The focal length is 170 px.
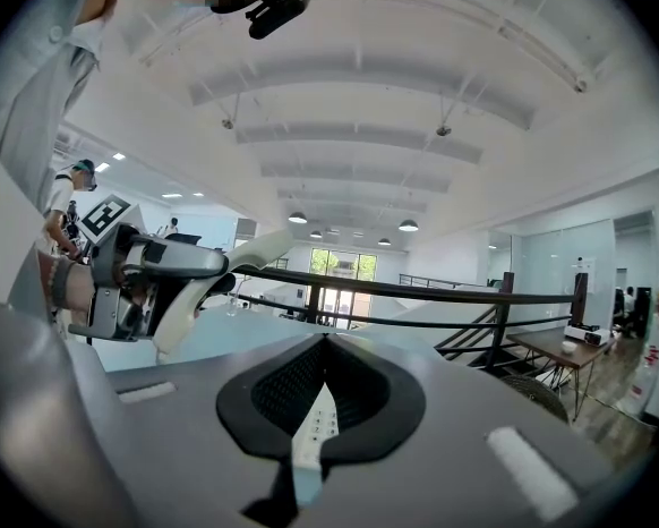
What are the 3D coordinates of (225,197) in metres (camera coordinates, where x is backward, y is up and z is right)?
(-3.968, 1.765, -2.808)

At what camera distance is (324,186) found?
5221 mm

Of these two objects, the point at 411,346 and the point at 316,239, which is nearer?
the point at 411,346

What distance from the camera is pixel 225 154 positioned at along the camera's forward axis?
3338mm

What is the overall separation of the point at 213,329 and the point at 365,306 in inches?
288.90

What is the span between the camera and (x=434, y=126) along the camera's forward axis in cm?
232.6

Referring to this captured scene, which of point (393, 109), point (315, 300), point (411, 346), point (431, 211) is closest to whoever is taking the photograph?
point (411, 346)

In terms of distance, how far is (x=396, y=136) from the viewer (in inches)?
115.03

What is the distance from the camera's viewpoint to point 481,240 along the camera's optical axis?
10.457ft

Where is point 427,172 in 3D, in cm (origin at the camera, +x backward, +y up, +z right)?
(-379.1, 235.6, 260.4)

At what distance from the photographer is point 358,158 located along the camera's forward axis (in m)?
3.814

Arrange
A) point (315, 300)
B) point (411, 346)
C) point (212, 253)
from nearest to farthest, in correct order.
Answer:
point (212, 253) < point (411, 346) < point (315, 300)

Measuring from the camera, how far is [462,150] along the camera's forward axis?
2.643 metres

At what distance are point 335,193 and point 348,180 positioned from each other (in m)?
1.061

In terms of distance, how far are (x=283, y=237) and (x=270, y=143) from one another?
4611 mm

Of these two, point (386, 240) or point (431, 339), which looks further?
point (386, 240)

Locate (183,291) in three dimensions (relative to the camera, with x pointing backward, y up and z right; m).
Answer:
(-0.134, -0.029, -0.140)

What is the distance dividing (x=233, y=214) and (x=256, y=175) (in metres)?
1.538

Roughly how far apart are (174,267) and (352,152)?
447.9cm

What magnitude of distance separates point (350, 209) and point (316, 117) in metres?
3.844

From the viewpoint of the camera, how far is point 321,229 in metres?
7.084

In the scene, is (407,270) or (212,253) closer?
(212,253)

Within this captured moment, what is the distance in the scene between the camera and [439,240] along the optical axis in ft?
16.095
